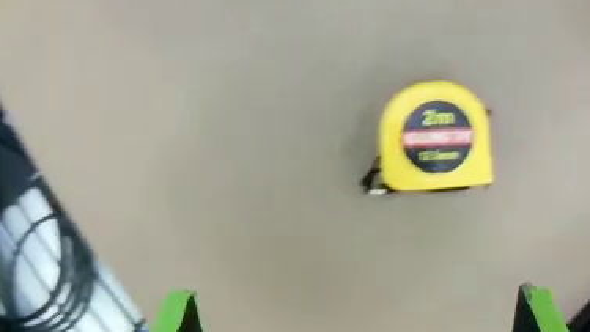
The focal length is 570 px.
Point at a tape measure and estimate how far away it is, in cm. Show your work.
Location: (436, 125)
Edges: (379, 139), (489, 133)
Size in pixels = √((489 − 379)² + (139 − 133)²) = 110 px
Real size ≈ 5.9 cm
Depth = focal length × real size / size in pixels = 570 × 5.9 / 110 = 30.6 cm
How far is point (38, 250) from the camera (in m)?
0.474
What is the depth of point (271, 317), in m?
0.331
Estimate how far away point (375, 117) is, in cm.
31.9
